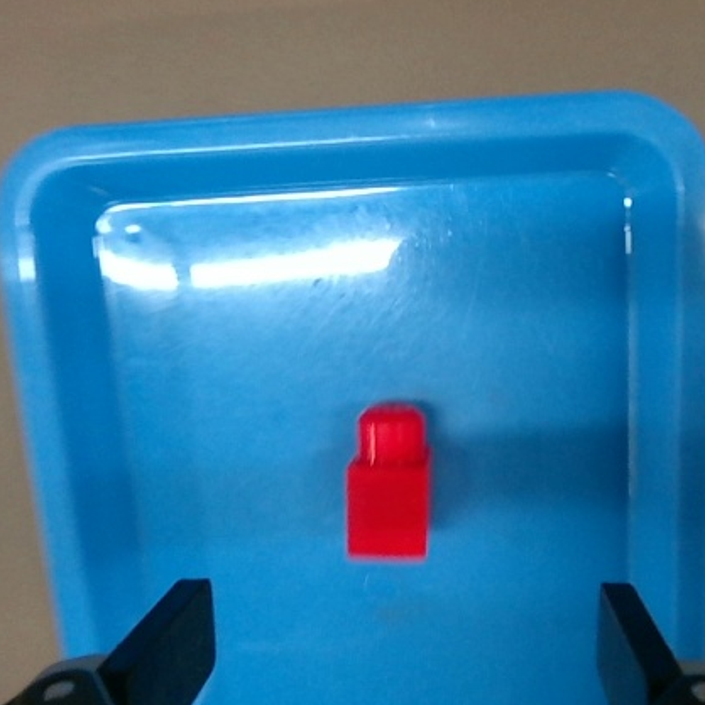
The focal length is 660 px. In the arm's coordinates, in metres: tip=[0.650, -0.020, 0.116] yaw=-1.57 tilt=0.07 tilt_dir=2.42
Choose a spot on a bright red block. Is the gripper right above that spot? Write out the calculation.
Bright red block: at (389, 486)
Spot straight below the gripper: (429, 508)
Error right in the picture ≈ -0.015 m
Error up in the picture ≈ 0.009 m
Picture right, in the arm's axes = (cos(yaw), sin(yaw)) = (cos(-1.57), sin(-1.57)) = (0.001, -1.000)
Picture up, in the arm's axes = (-sin(yaw), cos(yaw)) = (1.000, 0.001)
Move = error right · picture right + error up · picture up = -0.015 · (0.001, -1.000) + 0.009 · (1.000, 0.001) = (0.009, 0.015) m
New position = tip + move = (0.650, -0.020) + (0.009, 0.015) = (0.659, -0.005) m
Distance to move = √(0.009² + 0.015²) = 0.017 m
Lined up (within 0.02 m)? 0.017 < 0.02, so yes
